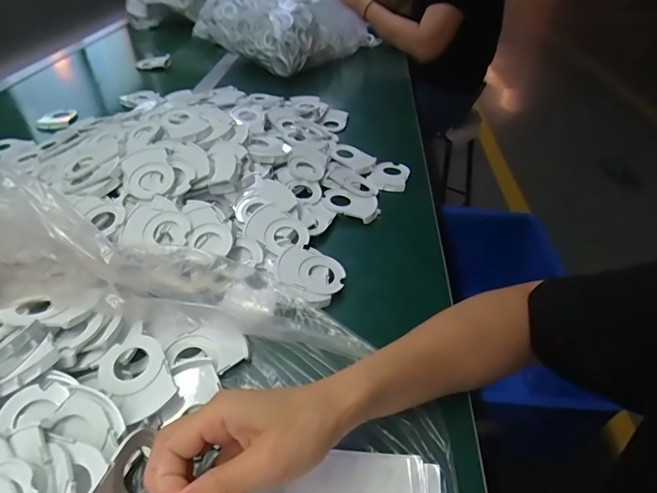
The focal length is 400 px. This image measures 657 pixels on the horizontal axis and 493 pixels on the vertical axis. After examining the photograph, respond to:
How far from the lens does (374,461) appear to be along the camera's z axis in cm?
30.7

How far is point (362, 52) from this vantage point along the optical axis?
1114 mm

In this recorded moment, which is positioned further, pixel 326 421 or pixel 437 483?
pixel 437 483

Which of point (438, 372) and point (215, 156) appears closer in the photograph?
point (438, 372)

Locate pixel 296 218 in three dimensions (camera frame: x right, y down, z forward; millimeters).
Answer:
(-39, -34, 491)

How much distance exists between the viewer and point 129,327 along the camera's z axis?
374 millimetres

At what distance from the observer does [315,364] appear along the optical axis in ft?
1.22

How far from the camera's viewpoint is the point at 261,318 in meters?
0.39

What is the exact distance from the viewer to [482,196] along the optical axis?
178.9 cm

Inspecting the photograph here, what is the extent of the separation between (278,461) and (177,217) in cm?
29.4

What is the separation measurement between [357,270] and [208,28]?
91.8 centimetres

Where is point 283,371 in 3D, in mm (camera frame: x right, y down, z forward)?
(-41, 116, 371)

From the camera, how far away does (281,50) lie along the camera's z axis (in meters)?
0.88

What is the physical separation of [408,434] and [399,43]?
1050mm

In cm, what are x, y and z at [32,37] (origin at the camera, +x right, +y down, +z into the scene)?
(-150.3, -105.8, 203.6)

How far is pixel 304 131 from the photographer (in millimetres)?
670

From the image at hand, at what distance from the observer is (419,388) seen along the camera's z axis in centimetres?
31.1

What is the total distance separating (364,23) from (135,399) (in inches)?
41.91

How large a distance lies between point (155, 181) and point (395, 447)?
38.3 cm

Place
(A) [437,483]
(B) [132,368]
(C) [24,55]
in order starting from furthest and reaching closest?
(C) [24,55]
(B) [132,368]
(A) [437,483]

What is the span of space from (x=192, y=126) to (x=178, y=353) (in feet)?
1.08

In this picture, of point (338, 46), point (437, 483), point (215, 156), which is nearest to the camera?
point (437, 483)
